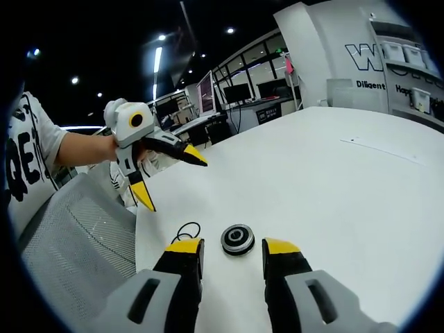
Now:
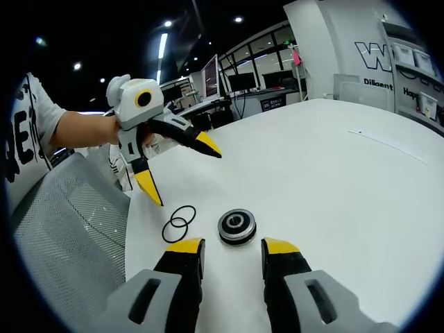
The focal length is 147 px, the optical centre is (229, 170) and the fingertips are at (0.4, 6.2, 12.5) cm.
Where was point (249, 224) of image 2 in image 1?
[248, 237]
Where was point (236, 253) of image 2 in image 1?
[237, 263]
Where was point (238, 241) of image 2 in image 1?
[239, 252]
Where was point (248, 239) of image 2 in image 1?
[248, 250]
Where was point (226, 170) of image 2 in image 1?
[225, 185]
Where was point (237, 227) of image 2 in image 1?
[238, 241]
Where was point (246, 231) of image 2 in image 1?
[246, 243]
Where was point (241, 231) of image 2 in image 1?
[241, 243]
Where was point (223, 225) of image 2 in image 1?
[226, 239]
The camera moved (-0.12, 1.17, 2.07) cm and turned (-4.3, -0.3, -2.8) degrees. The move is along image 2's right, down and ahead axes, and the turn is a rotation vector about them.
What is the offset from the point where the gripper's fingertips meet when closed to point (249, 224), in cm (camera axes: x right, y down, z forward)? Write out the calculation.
In image 1: (248, 237)
Lens distortion: small
Without the rotation = (248, 237) rotated by (4.3, 0.3, 2.8) degrees = (245, 225)
Disparity in x = 245 - 249 = -4 px, too small to triangulate
Depth ≈ 14.6 cm
Right of the camera ≈ 2.1 cm
Down from the camera ≈ 5.7 cm
From the fingertips = (right, down, depth) - fingertips = (2.1, 5.7, 14.6) - (0.4, 6.2, 12.5) = (1.7, -0.5, 2.1) cm
Between the fingers? no
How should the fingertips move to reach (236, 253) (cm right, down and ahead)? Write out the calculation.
In image 1: (237, 263)
Lens distortion: too large to triangulate
Depth ≈ 13.7 cm
Right of the camera ≈ 0.7 cm
Down from the camera ≈ 8.7 cm
From the fingertips = (right, down, depth) - fingertips = (0.7, 8.7, 13.7) - (0.4, 6.2, 12.5) = (0.3, 2.5, 1.2) cm
Between the fingers? no
